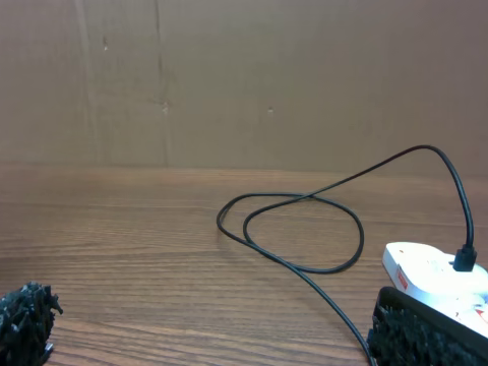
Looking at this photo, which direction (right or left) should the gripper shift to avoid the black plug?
left
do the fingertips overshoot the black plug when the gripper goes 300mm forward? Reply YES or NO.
YES
